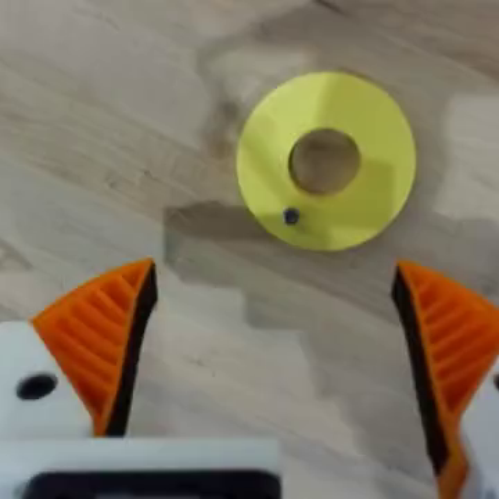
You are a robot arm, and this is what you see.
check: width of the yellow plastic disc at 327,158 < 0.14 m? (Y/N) Y
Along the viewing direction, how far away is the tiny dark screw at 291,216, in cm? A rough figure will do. ~26 cm
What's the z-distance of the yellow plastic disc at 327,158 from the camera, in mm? ~264 mm
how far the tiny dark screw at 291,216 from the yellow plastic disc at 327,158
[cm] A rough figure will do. ~4 cm
